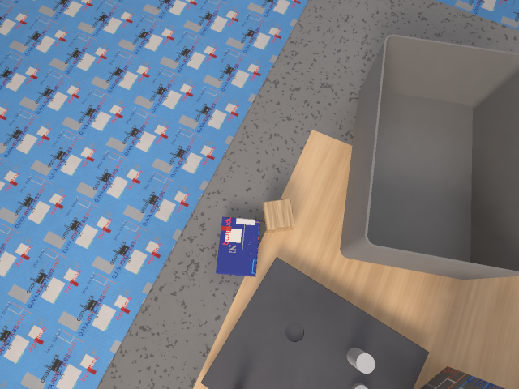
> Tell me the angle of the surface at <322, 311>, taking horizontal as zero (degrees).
0°
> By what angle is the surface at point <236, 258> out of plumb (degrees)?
90°
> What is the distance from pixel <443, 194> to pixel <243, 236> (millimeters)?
212 millimetres
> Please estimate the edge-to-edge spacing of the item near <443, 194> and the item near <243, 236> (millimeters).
82 millimetres
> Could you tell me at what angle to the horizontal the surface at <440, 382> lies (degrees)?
90°
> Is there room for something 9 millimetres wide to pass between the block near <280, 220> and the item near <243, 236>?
No
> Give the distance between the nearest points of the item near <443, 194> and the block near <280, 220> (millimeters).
49 millimetres
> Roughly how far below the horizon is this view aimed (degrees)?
74°
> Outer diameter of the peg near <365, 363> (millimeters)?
15 millimetres
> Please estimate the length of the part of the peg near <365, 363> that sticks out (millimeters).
31 millimetres
